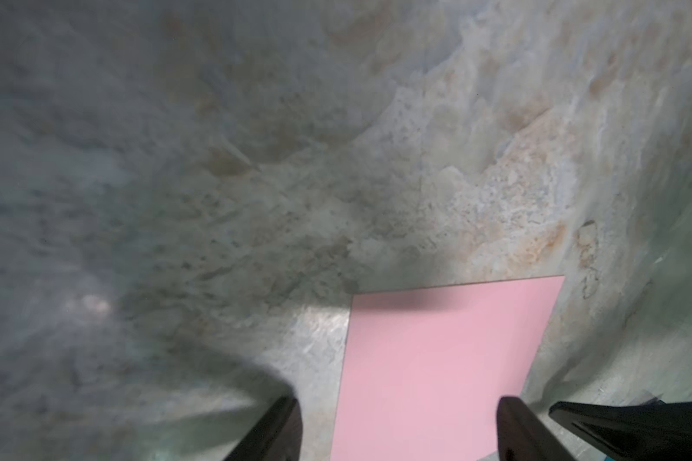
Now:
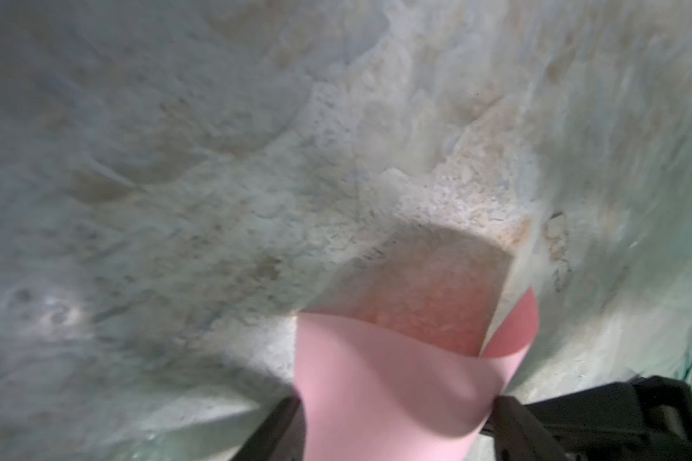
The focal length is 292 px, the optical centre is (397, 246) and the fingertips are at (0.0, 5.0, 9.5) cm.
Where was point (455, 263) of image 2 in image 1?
[495, 260]
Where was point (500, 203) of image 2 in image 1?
[539, 207]
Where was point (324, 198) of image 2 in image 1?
[393, 188]
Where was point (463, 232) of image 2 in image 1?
[504, 231]
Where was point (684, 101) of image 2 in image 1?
out of view
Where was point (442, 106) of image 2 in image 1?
[497, 113]
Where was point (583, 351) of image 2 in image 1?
[603, 365]
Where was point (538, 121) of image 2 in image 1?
[578, 133]
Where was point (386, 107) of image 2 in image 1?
[452, 111]
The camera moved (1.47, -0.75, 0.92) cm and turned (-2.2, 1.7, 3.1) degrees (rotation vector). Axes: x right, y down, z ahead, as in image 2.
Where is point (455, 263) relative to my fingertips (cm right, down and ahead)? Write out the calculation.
Match in image 1: (495, 260)
Lens distortion: small
Corrected for the turn = (495, 260) rotated by (2.2, -1.7, -3.1) degrees = (486, 244)
Parallax in x = 486 - 455 = 31 px
Pixels from centre = 486 - 397 = 89 px
Depth = (focal length * move right - pixels from centre * move ahead) / parallax = (292 * 1.47 - 89 * 0.92) / 31 = (429.24 - 81.88) / 31 = 347.36 / 31 = 11.2 cm
Right of the camera = (x - centre x) * depth / focal length = (455 - 397) * 11.2 / 292 = 2.2 cm
Down from the camera = (y - centre y) * depth / focal length = (263 - 246) * 11.2 / 292 = 0.7 cm
Offset = (right, down, depth) - fingertips = (2.2, 0.7, 11.2) - (0.0, 5.0, 9.5) = (2.2, -4.3, 1.7) cm
Between the fingers? no
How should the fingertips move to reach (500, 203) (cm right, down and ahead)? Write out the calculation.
Match in image 1: (539, 207)
Lens distortion: small
Corrected for the turn = (539, 207) rotated by (2.2, -1.7, -3.1) degrees = (527, 189)
Parallax in x = 527 - 500 = 27 px
Pixels from centre = 527 - 397 = 130 px
Depth = (focal length * move right - pixels from centre * move ahead) / parallax = (292 * 1.47 - 130 * 0.92) / 27 = (429.24 - 119.6) / 27 = 309.64 / 27 = 11.5 cm
Right of the camera = (x - centre x) * depth / focal length = (500 - 397) * 11.5 / 292 = 4.1 cm
Down from the camera = (y - centre y) * depth / focal length = (203 - 246) * 11.5 / 292 = -1.7 cm
Offset = (right, down, depth) - fingertips = (4.1, -1.7, 11.5) - (0.0, 5.0, 9.5) = (4.1, -6.7, 2.0) cm
Between the fingers? no
